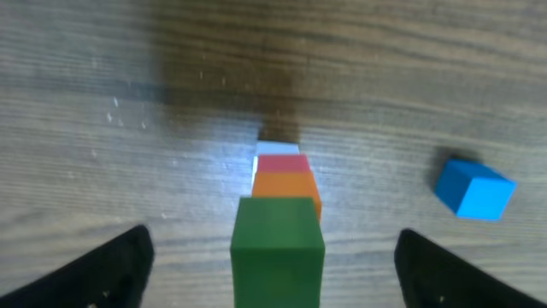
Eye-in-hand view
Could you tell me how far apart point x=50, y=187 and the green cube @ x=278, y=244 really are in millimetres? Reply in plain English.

Somewhere around 184 millimetres.

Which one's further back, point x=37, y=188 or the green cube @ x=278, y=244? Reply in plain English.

Point x=37, y=188 is deeper.

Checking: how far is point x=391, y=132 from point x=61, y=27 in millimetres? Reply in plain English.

It comes to 195 millimetres.

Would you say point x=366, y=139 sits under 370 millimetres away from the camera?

yep

